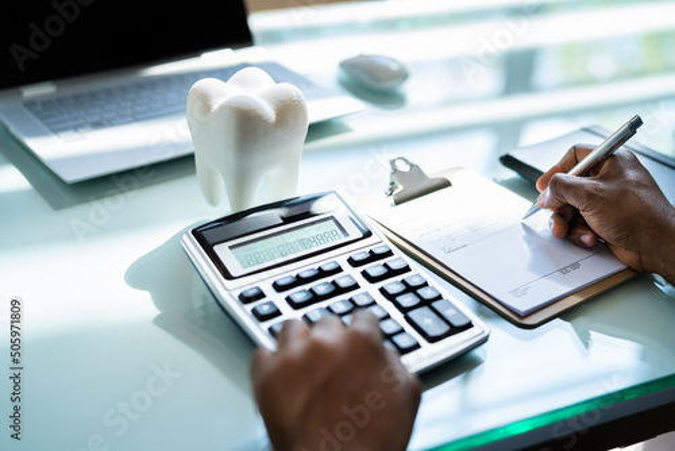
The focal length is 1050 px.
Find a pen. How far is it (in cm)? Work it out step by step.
Position in the image: (600, 153)
Opposite edges: (523, 218), (641, 119)
Span in pixels = sqrt((641 - 523)^2 + (218 - 119)^2) = 154 px
Real span ≈ 11.1 cm
Distance = focal length * real span / span in pixels = 1050 * 11.1 / 154 = 75.7 cm
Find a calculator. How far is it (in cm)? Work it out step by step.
Position in the image: (328, 278)
Opposite edges: (185, 232), (488, 332)
Span in pixels = sqrt((488 - 185)^2 + (332 - 232)^2) = 319 px
Real span ≈ 20.9 cm
Distance = focal length * real span / span in pixels = 1050 * 20.9 / 319 = 68.8 cm
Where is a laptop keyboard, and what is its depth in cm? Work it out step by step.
Position in the image: (143, 100)
Opposite edges: (38, 116), (327, 89)
Span in pixels = sqrt((327 - 38)^2 + (116 - 89)^2) = 290 px
Real span ≈ 26.2 cm
Distance = focal length * real span / span in pixels = 1050 * 26.2 / 290 = 94.9 cm
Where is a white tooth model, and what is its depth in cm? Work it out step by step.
Position in the image: (246, 137)
Opposite edges: (243, 69), (249, 207)
Span in pixels = sqrt((249 - 243)^2 + (207 - 69)^2) = 138 px
Real span ≈ 9.6 cm
Distance = focal length * real span / span in pixels = 1050 * 9.6 / 138 = 73.0 cm
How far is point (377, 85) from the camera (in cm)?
101.2
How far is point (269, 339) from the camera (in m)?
0.645
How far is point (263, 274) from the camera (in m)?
0.692
